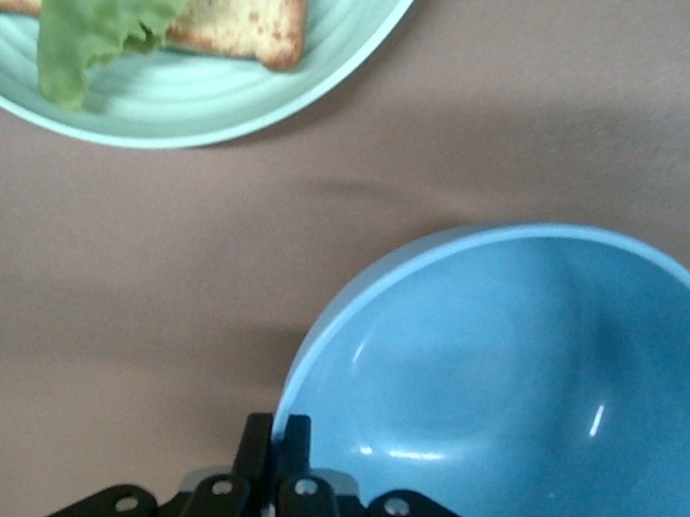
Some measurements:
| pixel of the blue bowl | (x=519, y=395) |
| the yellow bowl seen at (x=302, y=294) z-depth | no yellow bowl in this image |
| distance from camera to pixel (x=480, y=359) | 0.19 m |
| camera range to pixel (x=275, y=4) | 0.17 m |
